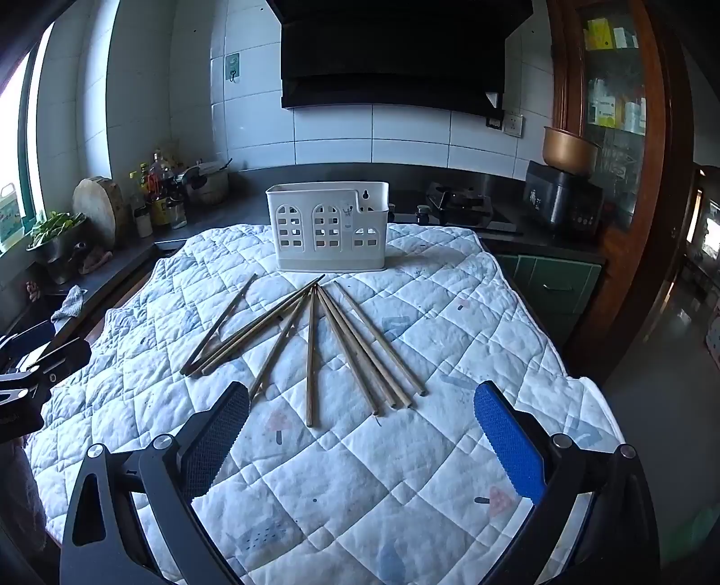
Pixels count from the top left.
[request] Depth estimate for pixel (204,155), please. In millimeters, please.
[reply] Approx. 1017mm
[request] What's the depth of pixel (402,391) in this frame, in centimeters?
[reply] Approx. 26.3cm
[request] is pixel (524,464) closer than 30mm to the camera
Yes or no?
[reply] No
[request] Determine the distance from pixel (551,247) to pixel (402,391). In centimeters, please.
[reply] Approx. 73.5cm
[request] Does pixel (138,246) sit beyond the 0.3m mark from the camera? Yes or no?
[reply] Yes
